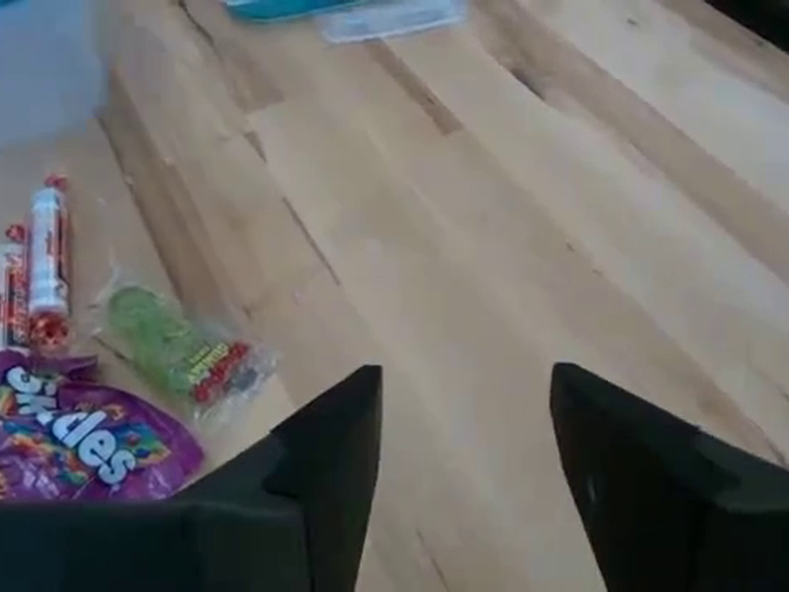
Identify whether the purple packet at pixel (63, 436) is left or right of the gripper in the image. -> Left, no doubt.
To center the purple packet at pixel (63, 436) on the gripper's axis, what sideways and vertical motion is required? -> You'd move 12.3 cm left and 4.4 cm down.
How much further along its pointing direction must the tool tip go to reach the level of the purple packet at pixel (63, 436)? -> 4.4 cm.
